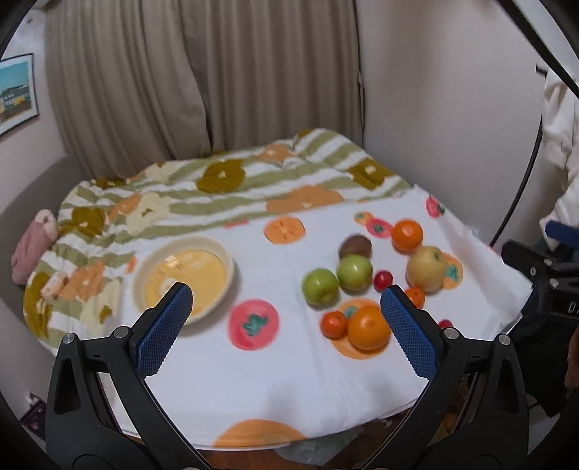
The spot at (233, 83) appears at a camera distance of 44.0in.
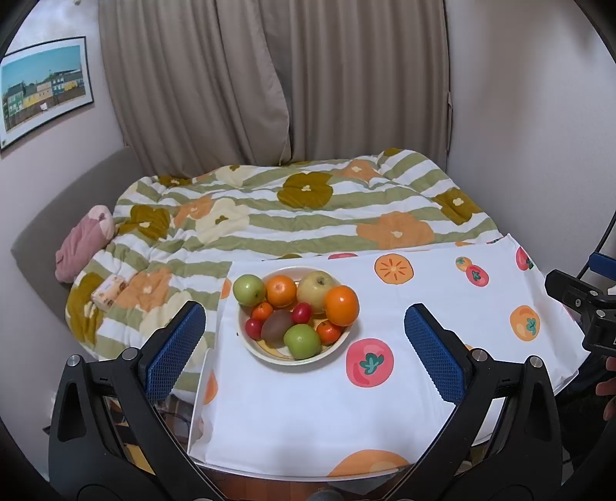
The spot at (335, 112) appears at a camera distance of 49.4in.
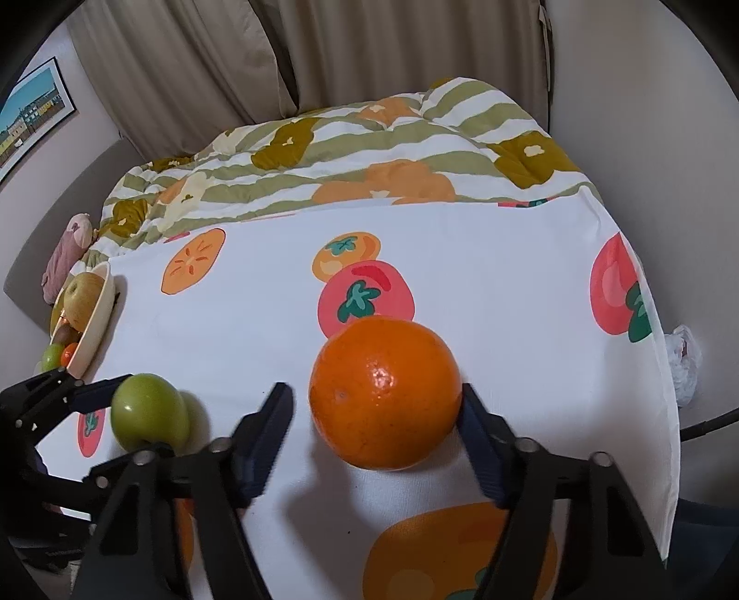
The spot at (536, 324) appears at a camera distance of 5.3in.
